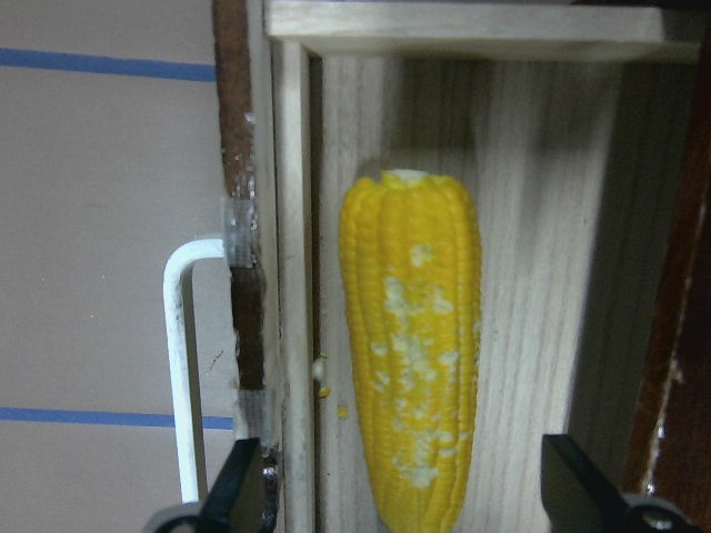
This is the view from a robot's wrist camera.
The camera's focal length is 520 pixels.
[INFO] Euclidean distance to the corn @ (408, 238) from fingertips: 3 inches
